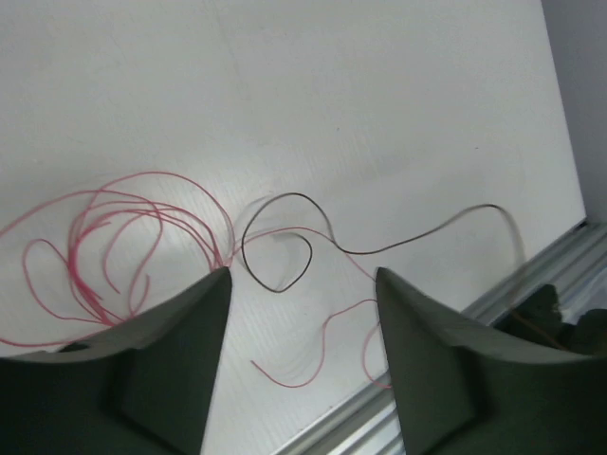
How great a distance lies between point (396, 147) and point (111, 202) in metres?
0.294

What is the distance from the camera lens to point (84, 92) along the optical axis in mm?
277

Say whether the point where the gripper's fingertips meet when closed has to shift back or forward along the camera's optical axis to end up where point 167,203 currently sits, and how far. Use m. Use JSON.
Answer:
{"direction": "forward", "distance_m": 0.155}

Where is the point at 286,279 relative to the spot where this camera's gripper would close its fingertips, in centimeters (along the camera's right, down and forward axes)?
(-0.7, 2.1, 20.4)

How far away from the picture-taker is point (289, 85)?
0.352 metres

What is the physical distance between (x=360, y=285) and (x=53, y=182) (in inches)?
11.33

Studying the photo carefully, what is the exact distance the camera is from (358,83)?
0.387m

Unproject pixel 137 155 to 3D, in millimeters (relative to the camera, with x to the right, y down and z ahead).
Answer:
(-125, -66, 294)

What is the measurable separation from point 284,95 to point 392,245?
19.6cm

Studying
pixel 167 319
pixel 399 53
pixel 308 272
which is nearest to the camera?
pixel 167 319

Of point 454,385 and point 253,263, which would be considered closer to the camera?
point 454,385

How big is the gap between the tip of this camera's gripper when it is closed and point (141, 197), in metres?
0.192

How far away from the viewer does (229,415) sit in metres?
0.331

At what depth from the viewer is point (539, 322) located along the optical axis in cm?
49.7

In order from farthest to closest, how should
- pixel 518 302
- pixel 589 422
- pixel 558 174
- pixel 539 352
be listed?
pixel 558 174 → pixel 518 302 → pixel 539 352 → pixel 589 422

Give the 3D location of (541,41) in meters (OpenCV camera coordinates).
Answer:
(0.371, -0.298, 0.540)

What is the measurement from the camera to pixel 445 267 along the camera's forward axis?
0.448m

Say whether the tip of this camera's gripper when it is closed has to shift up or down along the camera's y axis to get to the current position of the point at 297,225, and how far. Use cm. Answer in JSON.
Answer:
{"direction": "up", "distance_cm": 3.0}

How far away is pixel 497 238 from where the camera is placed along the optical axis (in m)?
0.495

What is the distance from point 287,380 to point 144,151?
0.243 meters

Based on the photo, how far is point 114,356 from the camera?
0.066 meters

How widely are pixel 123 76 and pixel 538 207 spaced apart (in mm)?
560

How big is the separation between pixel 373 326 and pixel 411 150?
0.667 ft

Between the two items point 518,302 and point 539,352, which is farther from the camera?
point 518,302

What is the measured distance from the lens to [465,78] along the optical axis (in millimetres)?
462

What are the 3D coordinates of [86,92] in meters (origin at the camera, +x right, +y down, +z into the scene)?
(-0.156, -0.110, 0.277)

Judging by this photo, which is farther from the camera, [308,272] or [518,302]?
[518,302]
